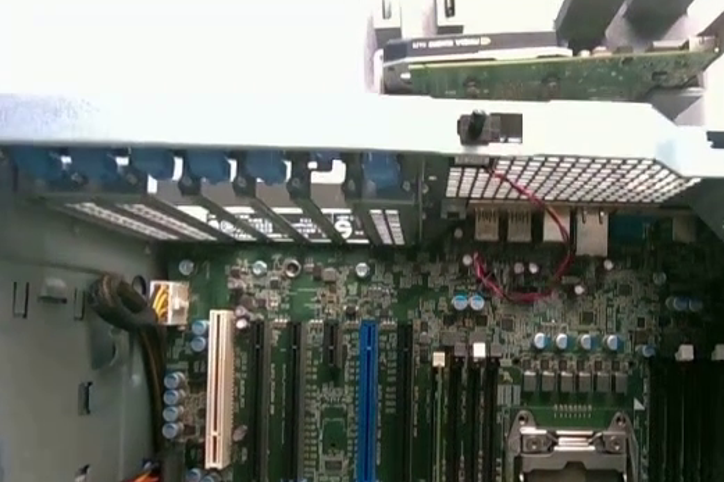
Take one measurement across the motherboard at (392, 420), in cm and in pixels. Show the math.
Physical size ~ 27.5 cm
Edges: (166, 436), (652, 403)
Size in the image = sqrt((652 - 166)**2 + (436 - 403)**2) = 487 px
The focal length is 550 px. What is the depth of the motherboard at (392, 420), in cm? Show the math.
Depth = focal length * physical size / size in the image = 550 * 27.5 / 487 = 31.1 cm
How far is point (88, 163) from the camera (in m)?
0.194
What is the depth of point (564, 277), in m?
0.312
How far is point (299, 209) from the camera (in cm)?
22.5
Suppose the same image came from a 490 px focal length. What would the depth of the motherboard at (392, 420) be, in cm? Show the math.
Depth = focal length * physical size / size in the image = 490 * 27.5 / 487 = 27.7 cm
